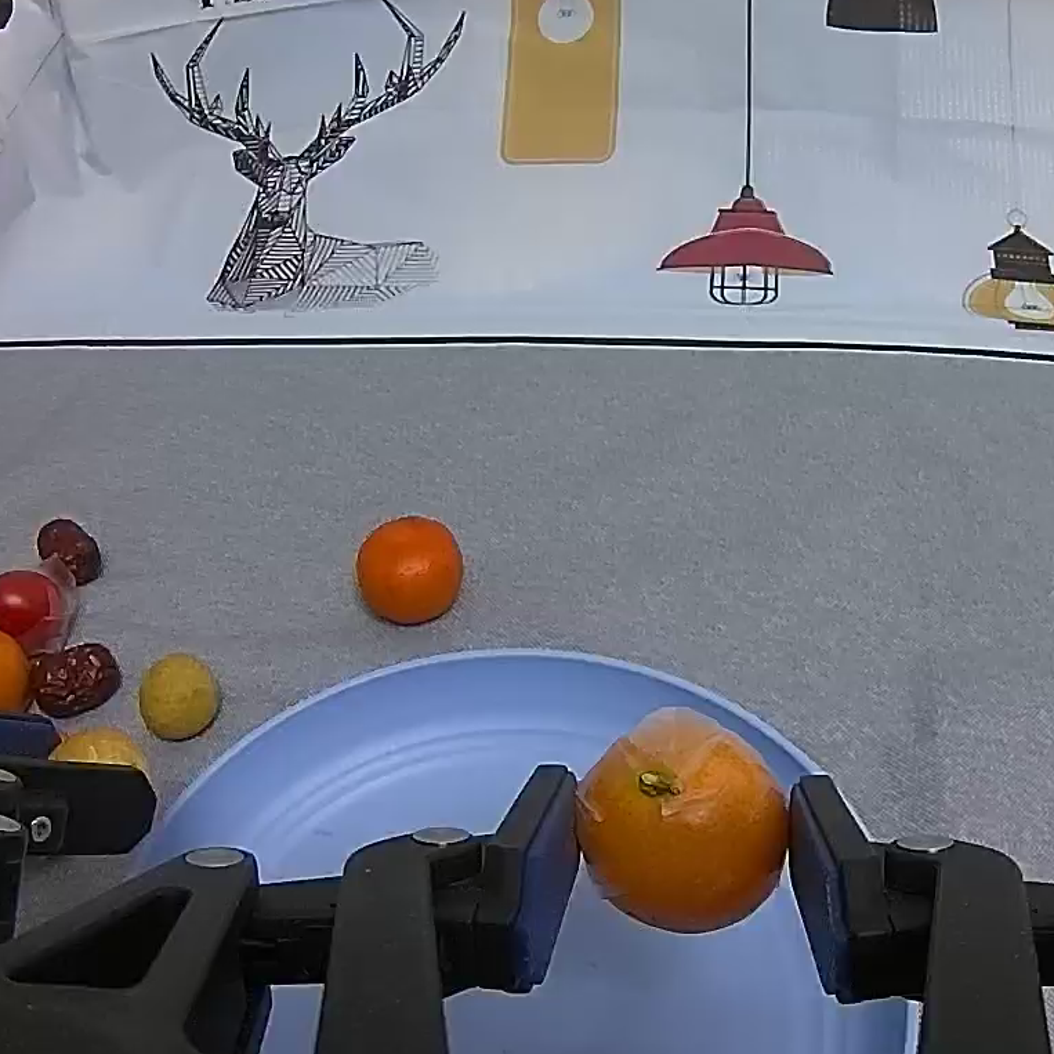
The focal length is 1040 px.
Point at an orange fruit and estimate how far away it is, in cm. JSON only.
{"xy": [683, 814], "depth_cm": 13.5}
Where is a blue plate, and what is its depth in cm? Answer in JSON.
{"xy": [437, 739], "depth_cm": 28.9}
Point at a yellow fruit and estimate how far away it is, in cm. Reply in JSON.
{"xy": [177, 696], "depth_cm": 29.6}
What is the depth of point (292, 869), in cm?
26.4
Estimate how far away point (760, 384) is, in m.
0.429
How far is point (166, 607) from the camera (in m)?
0.343
